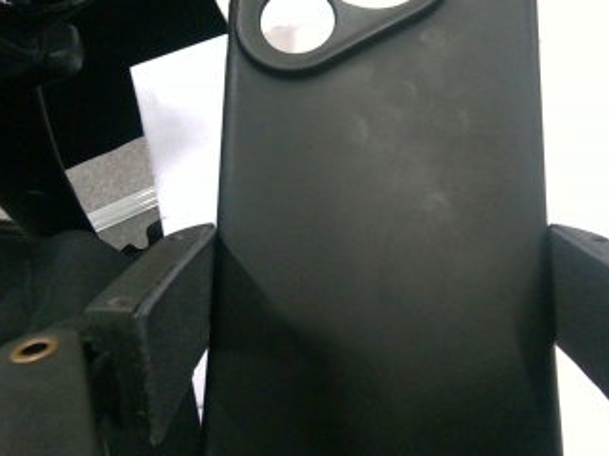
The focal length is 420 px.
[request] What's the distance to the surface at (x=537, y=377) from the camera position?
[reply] I'd say 3.1 inches.
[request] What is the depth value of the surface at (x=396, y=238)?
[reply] 3.1 inches or so.
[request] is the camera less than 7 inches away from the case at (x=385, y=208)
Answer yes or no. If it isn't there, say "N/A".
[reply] Yes
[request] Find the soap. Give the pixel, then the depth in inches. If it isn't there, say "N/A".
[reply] N/A
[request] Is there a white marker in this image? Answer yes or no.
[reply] No
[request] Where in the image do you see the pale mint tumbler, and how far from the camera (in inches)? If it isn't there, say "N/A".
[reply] N/A
